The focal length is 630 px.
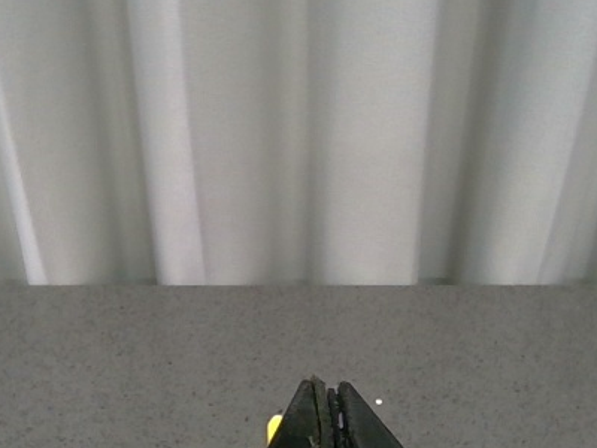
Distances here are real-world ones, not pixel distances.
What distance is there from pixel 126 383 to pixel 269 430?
128 millimetres

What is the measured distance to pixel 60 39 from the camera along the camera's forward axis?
1.756 ft

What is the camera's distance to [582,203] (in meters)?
0.627

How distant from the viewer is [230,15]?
0.523 meters

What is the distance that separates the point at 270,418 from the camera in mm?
452

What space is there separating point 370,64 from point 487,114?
5.24 inches

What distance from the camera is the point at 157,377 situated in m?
0.492

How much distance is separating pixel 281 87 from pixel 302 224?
0.143m

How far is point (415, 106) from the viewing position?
1.808ft

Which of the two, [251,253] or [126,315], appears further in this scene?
[251,253]

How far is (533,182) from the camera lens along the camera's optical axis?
1.931ft

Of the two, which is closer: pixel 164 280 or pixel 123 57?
pixel 123 57

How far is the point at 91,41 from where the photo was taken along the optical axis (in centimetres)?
55.1

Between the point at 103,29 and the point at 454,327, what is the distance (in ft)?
1.342

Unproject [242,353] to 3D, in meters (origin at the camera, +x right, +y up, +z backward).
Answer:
(-0.048, -0.110, -0.522)

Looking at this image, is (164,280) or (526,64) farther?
(164,280)

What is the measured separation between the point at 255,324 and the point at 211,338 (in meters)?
0.044

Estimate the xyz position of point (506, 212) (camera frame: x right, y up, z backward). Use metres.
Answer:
(0.199, 0.010, -0.611)

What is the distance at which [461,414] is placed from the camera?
0.462m

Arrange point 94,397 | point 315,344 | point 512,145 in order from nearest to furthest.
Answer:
point 94,397, point 315,344, point 512,145

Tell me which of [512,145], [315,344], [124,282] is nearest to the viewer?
[315,344]

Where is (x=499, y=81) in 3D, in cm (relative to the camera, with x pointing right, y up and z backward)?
(18.0, 12.8, -58.0)

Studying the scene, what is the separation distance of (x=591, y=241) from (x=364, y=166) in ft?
0.898
